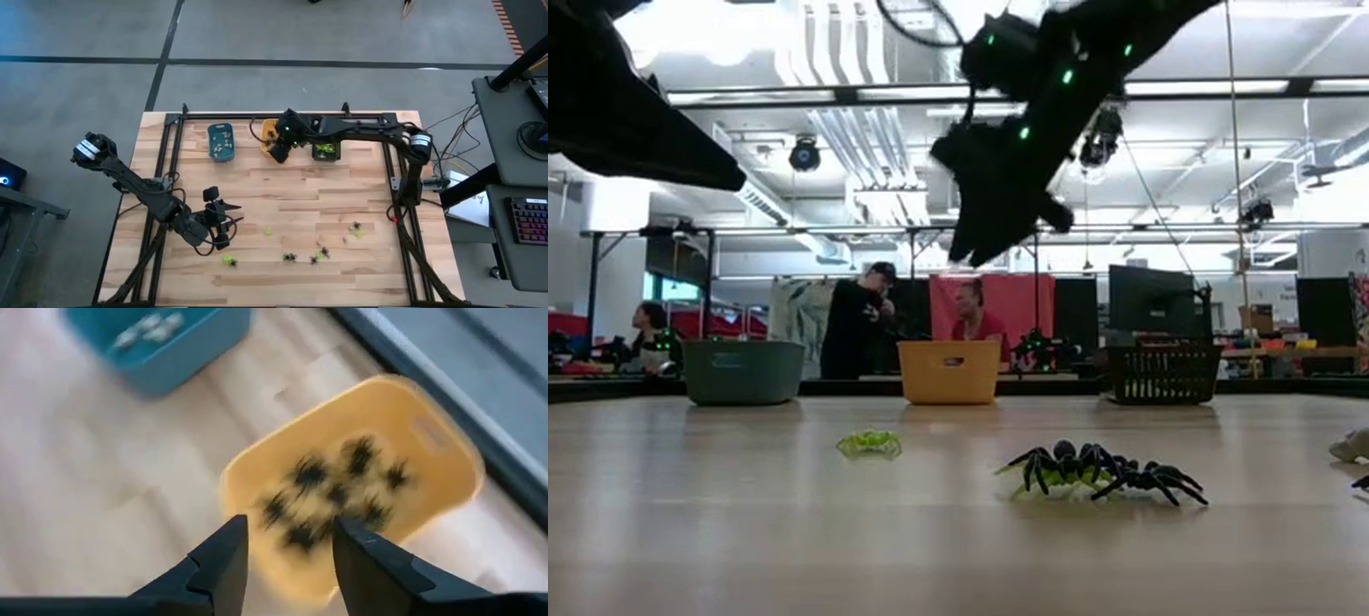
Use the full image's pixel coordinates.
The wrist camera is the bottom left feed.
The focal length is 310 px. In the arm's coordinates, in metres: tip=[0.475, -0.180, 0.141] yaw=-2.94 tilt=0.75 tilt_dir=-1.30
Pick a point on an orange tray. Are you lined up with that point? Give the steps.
Orange tray: pixel (432, 439)
Spot straight below the gripper: (293, 573)
Offset right in the picture ≈ 0.100 m
Offset up in the picture ≈ 0.087 m
Picture right, in the arm's axes = (cos(yaw), sin(yaw)) = (cos(-2.94), sin(-2.94)) = (-0.980, -0.200)
Picture up, in the arm's axes = (-sin(yaw), cos(yaw)) = (0.200, -0.980)
Move = offset right * picture right + offset up * picture up = 0.100 * (-0.980, -0.200) + 0.087 * (0.200, -0.980) = (-0.081, -0.105) m
Goal = tip + move = (0.475, -0.180) + (-0.081, -0.105) = (0.394, -0.285) m
Length of the move = sqrt((-0.081)^2 + (-0.105)^2) = 0.133 m
Lined up (within 0.02 m)? 0.133 >= 0.02, so no
